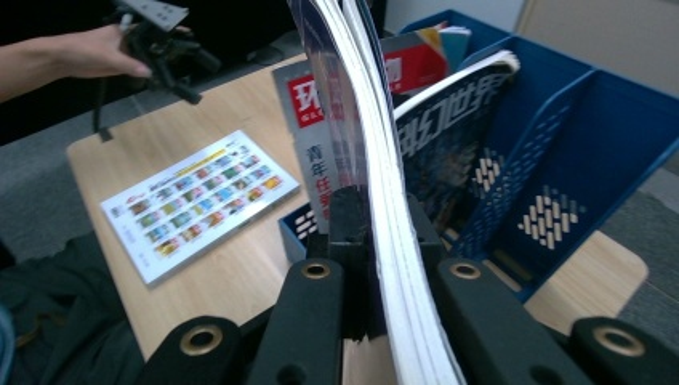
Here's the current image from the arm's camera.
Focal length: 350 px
Operator: Please tell me the depth of the spot at pixel (x=567, y=114) as seen from the camera. (in mm) Roughly is fine. Just the number.
Robot: 330
Operator: Estimate how far from the lens the spot at pixel (x=673, y=39) is. (in mm) Roughly is fine. Just the number.
Robot: 1121
Operator: Does the camera see the spot at pixel (x=482, y=295) at a greater distance than the spot at pixel (x=610, y=125)?
Robot: No
Operator: How far back from the lens is the spot at pixel (x=72, y=132), in mm? Roughly is fine. Just the number.
Robot: 1648
Operator: Next: the spot at pixel (x=66, y=178) or the spot at pixel (x=196, y=190), which is closer to the camera?
Robot: spot at pixel (x=196, y=190)
